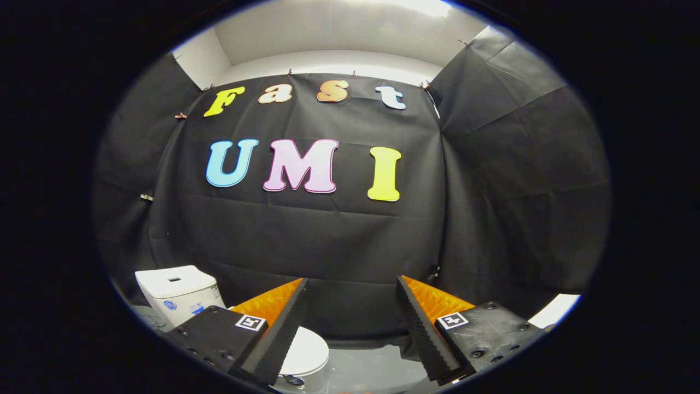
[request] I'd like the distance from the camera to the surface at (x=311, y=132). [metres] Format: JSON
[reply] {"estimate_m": 0.909}
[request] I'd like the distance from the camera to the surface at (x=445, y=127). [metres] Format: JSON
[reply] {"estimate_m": 0.910}
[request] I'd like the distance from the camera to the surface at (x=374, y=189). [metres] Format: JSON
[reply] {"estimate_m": 0.843}
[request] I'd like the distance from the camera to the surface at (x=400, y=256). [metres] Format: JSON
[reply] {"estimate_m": 0.774}
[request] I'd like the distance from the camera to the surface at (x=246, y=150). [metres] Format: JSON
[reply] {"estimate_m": 0.845}
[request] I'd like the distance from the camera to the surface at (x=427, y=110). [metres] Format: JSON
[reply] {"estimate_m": 1.032}
